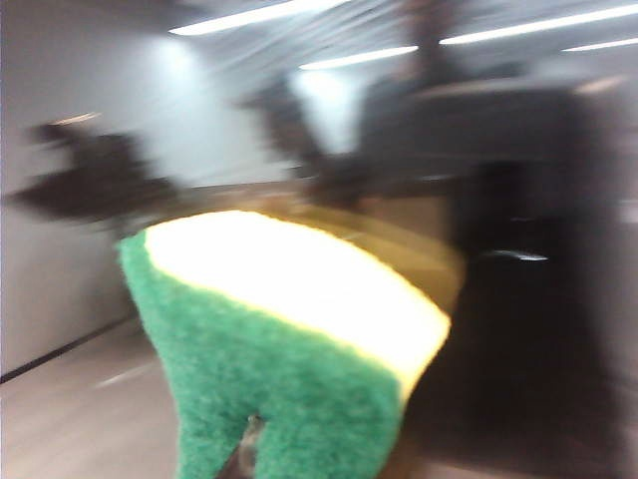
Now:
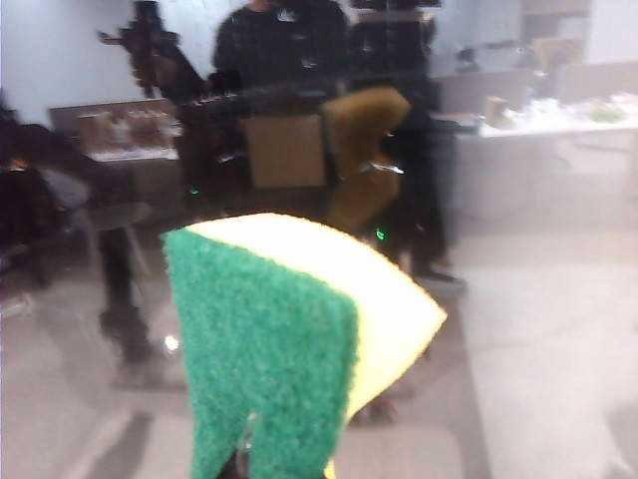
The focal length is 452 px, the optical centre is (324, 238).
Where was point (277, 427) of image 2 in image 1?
on the gripper
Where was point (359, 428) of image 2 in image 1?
out of view
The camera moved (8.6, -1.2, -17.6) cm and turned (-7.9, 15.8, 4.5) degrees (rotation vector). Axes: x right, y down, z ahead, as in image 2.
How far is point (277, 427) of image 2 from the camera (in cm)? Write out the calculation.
Match in image 1: it moves with the camera, so can't triangulate
Estimated depth ≈ 8.4 cm
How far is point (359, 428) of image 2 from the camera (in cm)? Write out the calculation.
Match in image 1: out of view, so can't triangulate
Estimated depth ≈ 90.5 cm
